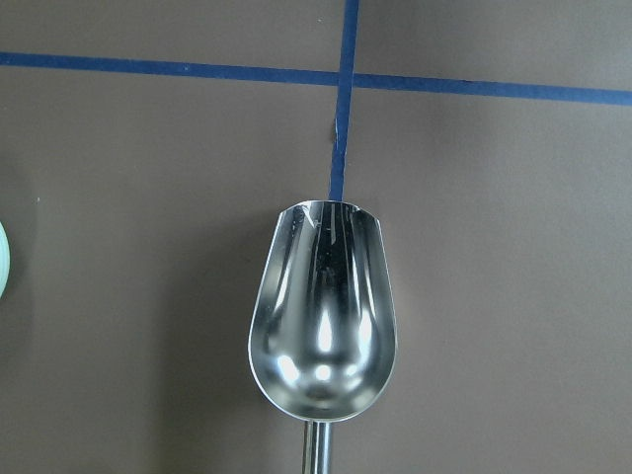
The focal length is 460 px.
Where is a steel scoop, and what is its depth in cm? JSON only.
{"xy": [324, 315], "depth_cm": 30.9}
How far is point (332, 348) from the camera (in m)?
0.305
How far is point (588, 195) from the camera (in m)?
0.332
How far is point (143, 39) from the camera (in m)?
0.343
